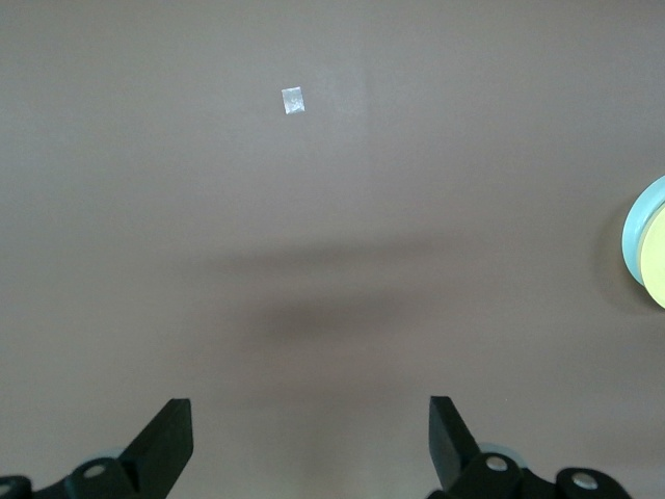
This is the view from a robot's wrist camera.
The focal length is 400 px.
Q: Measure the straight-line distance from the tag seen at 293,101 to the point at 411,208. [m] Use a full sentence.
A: The point at 411,208 lies at a distance from the tag seen at 293,101 of about 0.205 metres.
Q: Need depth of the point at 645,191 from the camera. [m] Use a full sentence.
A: The point at 645,191 has a depth from the camera of 0.540 metres.
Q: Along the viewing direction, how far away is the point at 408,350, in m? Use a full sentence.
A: As far as I can tell, the point at 408,350 is 0.579 metres from the camera.
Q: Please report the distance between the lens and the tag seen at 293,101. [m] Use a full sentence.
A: The photo places the tag seen at 293,101 at a depth of 0.505 metres.
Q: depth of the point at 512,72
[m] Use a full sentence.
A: The distance from the camera to the point at 512,72 comes out to 0.504 metres.
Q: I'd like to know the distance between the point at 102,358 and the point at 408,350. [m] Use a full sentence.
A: The Euclidean distance from the point at 102,358 to the point at 408,350 measures 0.438 metres.
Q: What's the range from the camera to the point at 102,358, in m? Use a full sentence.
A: The distance from the camera to the point at 102,358 comes out to 0.569 metres.
